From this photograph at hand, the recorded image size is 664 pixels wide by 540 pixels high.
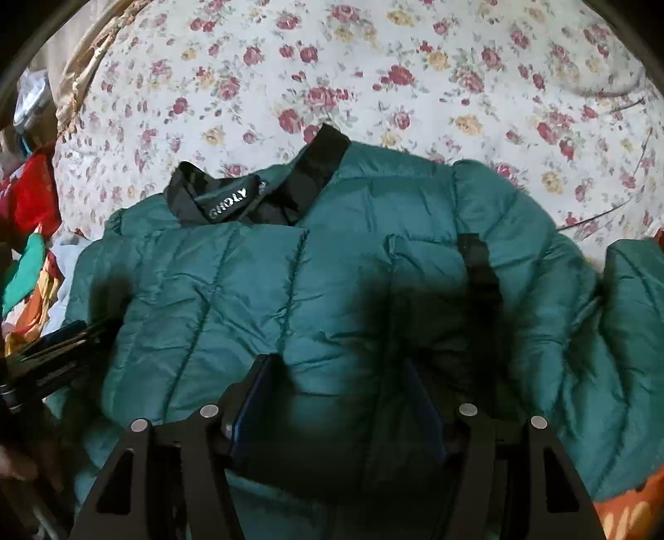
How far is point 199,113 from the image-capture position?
0.687 feet

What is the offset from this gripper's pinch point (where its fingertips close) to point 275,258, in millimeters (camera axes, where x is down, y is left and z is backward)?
(-56, 33, -6)

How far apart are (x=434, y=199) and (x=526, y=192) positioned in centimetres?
12.0

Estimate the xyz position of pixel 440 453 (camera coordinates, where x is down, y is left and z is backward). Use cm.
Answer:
(4.8, -3.2, -6.1)

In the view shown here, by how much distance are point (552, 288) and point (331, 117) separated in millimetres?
218

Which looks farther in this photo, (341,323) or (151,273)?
(151,273)

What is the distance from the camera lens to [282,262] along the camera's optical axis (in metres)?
0.134

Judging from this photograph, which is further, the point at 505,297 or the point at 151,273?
the point at 151,273

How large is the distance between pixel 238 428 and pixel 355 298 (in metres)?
0.078

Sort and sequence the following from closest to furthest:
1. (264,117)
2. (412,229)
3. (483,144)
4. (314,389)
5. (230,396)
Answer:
(230,396), (314,389), (412,229), (483,144), (264,117)

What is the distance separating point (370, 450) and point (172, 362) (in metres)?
0.109

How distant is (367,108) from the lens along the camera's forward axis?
0.185 m

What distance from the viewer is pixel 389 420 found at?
0.097 meters

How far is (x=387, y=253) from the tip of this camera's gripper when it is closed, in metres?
0.065

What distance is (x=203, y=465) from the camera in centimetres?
5.0

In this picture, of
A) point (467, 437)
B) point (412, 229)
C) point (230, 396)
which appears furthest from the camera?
point (412, 229)

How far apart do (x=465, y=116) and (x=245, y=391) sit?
0.262 metres

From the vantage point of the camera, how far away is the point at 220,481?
4.9 cm

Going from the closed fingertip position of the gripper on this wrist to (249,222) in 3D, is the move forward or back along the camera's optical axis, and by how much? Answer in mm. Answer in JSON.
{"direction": "forward", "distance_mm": 41}

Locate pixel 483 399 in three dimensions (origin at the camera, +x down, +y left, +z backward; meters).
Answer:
(0.047, -0.067, -0.093)

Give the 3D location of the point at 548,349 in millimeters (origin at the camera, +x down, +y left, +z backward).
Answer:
(26, -99, -86)

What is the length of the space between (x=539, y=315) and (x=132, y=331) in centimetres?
24.4

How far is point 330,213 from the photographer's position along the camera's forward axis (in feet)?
0.527

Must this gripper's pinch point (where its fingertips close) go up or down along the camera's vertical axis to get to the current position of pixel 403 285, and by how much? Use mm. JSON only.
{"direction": "up", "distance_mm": 41}

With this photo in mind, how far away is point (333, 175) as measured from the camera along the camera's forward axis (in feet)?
0.550

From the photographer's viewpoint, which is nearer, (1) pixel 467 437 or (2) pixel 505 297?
(1) pixel 467 437

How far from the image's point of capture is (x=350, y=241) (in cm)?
14.2
